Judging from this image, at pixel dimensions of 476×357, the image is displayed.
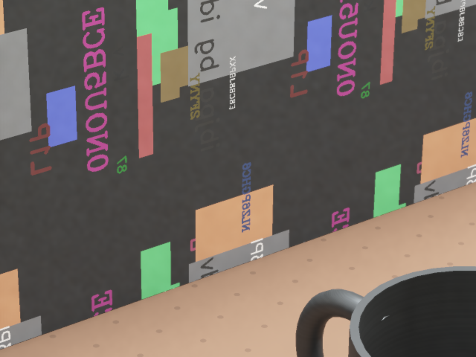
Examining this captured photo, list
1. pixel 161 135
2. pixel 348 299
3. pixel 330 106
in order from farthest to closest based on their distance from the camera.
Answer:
pixel 330 106, pixel 161 135, pixel 348 299

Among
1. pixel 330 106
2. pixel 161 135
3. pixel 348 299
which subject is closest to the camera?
pixel 348 299

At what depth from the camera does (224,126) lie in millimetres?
764

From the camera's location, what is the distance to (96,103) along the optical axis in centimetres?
71.9

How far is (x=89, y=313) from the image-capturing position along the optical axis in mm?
760

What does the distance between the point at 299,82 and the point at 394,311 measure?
0.561 feet

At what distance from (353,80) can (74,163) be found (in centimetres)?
14.2

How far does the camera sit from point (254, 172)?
78.4cm

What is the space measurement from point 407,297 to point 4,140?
0.171 m

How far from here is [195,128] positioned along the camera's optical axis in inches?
29.71

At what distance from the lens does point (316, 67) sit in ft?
2.565

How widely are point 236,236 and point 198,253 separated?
2.0 centimetres

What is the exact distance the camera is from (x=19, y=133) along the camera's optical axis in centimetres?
70.3

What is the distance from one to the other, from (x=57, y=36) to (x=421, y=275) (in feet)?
0.559

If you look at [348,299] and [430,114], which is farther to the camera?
[430,114]

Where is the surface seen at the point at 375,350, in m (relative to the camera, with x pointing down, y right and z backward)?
(0.060, 0.048, -0.635)

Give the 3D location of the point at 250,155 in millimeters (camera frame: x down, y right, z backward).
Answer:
(-10, 5, -779)

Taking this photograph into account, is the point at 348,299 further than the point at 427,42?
No

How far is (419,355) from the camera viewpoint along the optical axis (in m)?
0.651

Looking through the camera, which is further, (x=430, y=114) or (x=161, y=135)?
(x=430, y=114)

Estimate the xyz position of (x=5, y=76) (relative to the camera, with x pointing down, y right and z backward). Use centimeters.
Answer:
(-3.9, -8.8, -68.9)

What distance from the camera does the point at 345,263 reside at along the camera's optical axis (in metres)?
0.804

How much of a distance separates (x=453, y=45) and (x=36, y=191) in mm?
218
